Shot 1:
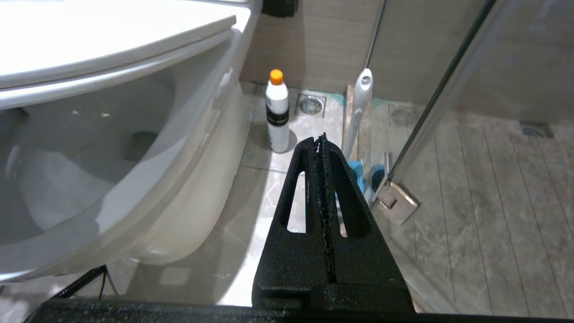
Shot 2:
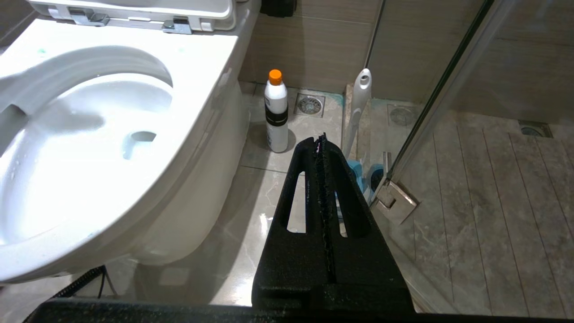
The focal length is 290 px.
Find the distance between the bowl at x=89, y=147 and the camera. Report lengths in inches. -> About 21.4 inches.
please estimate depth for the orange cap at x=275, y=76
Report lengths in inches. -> Somewhere near 25.6 inches.
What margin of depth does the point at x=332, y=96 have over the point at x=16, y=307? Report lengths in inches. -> The gap is 12.3 inches.
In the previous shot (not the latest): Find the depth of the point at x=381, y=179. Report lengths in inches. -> Close to 18.9 inches.
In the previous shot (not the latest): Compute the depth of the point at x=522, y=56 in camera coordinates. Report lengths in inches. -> I'd estimate 9.6 inches.
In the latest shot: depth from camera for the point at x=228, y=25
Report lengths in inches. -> About 21.0 inches.
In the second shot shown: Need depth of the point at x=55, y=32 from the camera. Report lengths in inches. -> 21.5 inches from the camera.
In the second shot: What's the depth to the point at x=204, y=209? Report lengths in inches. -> I'd say 25.0 inches.
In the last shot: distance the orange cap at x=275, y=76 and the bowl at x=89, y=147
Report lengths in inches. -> Approximately 15.7 inches.
